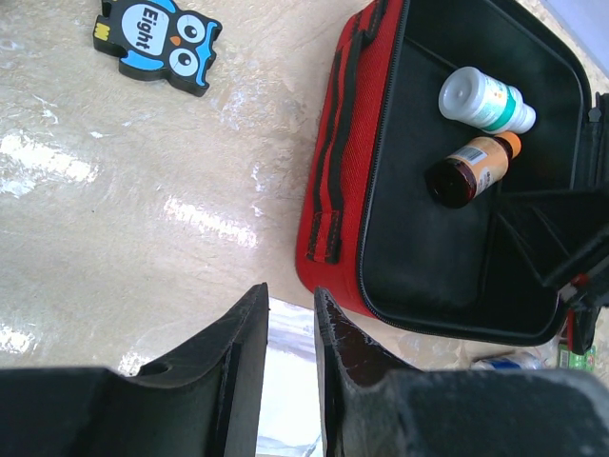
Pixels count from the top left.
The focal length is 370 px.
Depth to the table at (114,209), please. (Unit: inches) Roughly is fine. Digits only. 9
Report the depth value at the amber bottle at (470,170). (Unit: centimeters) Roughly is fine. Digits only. 31
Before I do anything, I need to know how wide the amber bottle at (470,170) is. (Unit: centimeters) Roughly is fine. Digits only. 4
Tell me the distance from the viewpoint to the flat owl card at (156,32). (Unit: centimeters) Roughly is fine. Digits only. 23
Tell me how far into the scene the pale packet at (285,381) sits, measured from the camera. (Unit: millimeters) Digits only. 279
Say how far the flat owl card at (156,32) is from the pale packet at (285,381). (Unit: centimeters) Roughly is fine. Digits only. 25
